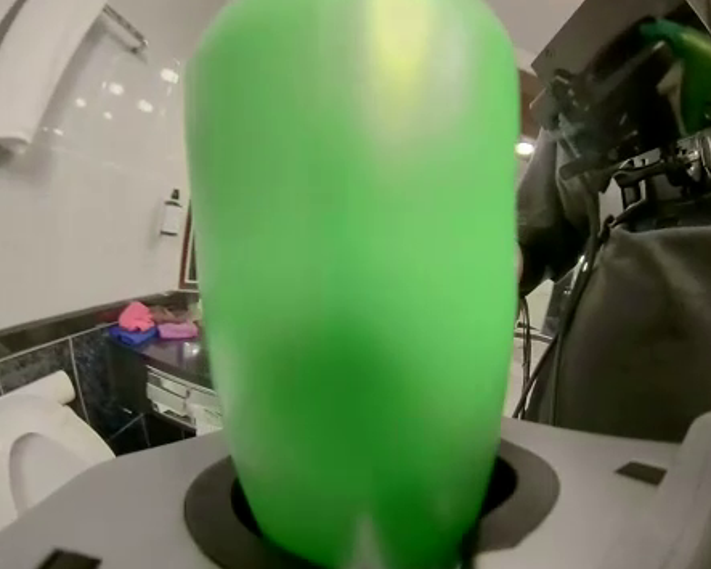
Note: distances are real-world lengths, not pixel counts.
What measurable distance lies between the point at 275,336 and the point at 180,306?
1.112 meters

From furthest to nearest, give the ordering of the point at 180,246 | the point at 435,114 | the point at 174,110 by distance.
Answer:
the point at 180,246 > the point at 174,110 > the point at 435,114

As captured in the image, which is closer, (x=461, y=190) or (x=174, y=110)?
(x=461, y=190)

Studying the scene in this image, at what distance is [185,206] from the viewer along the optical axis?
0.833 m

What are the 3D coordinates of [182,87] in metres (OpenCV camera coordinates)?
(-0.621, -0.689, 0.607)

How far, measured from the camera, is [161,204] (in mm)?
710

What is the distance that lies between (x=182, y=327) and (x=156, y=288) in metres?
0.205

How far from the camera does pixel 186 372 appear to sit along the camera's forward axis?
54.7 cm

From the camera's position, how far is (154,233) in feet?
2.340

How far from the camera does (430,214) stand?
0.039 m

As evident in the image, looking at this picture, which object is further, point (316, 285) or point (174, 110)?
point (174, 110)

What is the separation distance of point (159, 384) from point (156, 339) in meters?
0.152

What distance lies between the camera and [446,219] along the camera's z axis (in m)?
0.040

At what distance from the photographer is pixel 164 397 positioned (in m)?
0.555

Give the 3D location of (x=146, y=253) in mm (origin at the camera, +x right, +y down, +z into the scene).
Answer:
(-723, -106, 693)

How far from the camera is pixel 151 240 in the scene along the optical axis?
2.312 feet
